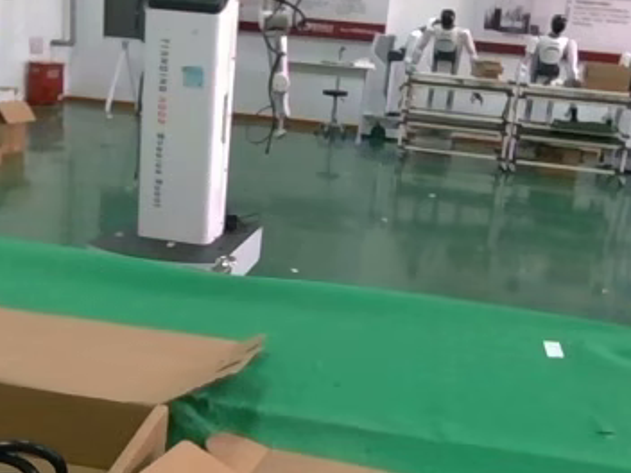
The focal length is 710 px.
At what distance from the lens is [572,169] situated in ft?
19.785

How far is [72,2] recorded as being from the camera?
22.916ft

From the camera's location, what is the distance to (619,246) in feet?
13.525

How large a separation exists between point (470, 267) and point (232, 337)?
3.048 m

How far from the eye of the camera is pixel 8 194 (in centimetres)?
414.5

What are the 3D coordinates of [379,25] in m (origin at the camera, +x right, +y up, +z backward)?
(0.585, 1.940, -6.512)

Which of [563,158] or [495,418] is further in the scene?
[563,158]

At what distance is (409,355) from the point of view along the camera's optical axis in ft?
2.185

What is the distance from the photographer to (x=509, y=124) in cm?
595.0

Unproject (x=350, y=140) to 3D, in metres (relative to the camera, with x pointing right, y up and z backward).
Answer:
(0.322, 0.887, -6.549)

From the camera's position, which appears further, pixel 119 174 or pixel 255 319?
pixel 119 174

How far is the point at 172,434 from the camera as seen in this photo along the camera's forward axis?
18.96 inches

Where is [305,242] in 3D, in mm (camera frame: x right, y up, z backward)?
(-53, -35, -3750)

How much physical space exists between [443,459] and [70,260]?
20.64 inches

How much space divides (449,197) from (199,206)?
8.675 feet

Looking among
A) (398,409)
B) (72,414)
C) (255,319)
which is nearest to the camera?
(72,414)

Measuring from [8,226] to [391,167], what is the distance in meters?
3.081

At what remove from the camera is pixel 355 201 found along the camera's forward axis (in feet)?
15.281

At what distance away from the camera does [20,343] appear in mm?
589

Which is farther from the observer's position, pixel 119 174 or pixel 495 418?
pixel 119 174

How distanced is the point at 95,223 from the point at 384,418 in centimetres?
344.2

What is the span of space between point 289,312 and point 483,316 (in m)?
0.213

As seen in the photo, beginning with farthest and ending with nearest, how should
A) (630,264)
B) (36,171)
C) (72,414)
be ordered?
(36,171)
(630,264)
(72,414)
